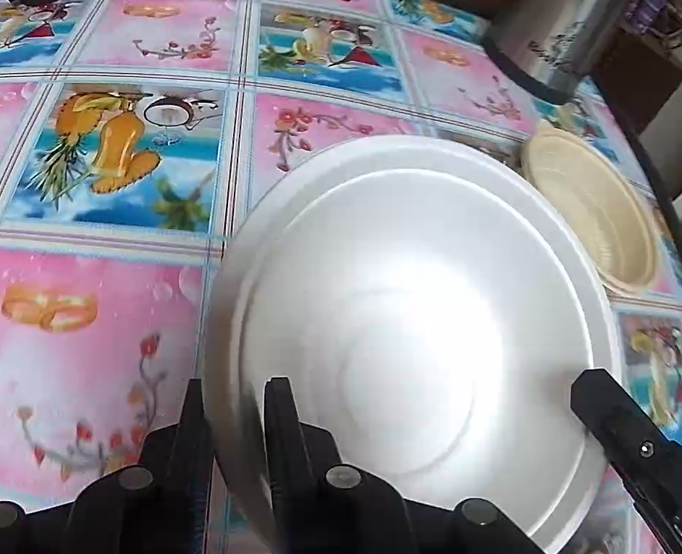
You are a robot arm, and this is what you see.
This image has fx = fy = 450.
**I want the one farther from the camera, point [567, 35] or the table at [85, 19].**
point [567, 35]

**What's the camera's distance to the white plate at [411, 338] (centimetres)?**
17.1

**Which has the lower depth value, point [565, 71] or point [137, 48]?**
point [137, 48]

